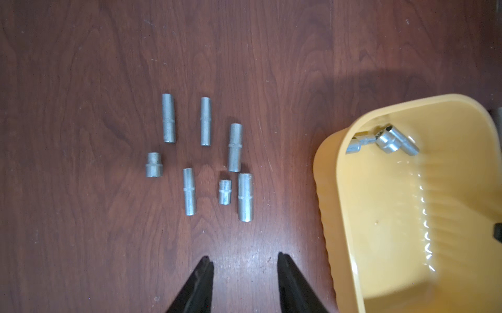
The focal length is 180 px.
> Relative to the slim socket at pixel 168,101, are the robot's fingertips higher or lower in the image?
lower
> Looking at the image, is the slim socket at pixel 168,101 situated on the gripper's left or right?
left
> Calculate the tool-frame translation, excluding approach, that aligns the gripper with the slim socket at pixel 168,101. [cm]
8 left; 6 up
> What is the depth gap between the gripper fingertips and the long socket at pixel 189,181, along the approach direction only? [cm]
9
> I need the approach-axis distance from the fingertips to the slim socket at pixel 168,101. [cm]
12
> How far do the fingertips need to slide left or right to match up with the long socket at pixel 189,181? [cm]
6 left
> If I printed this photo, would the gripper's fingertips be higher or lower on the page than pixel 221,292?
higher
